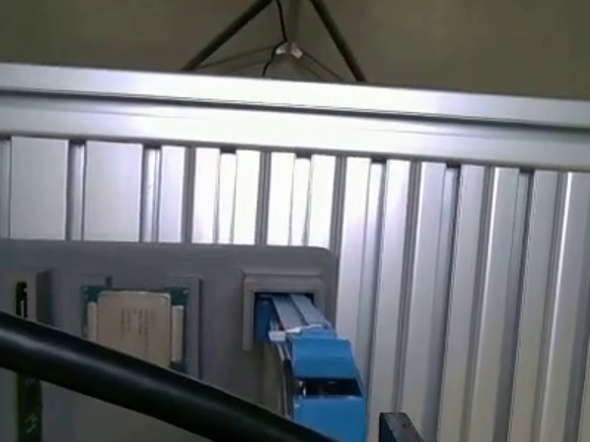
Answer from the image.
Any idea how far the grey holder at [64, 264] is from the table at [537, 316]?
25.6 centimetres.
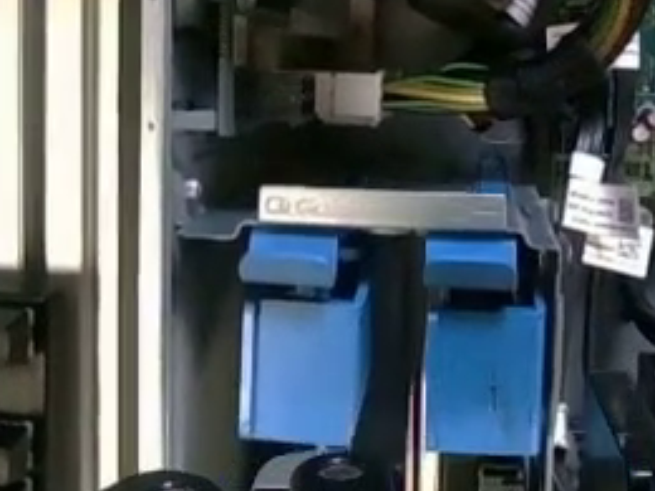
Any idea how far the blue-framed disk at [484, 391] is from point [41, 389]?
20.7 centimetres.
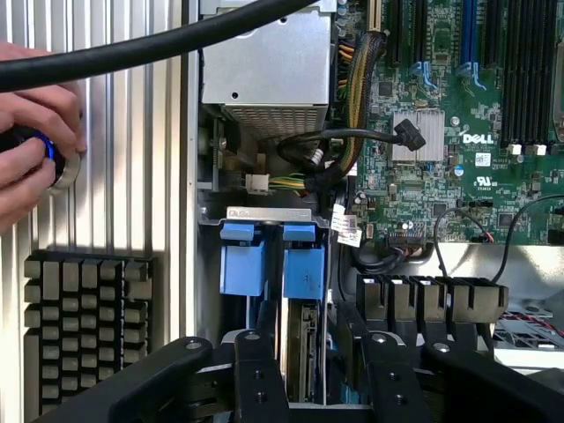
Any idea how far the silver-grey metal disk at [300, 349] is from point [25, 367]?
30.5 centimetres.
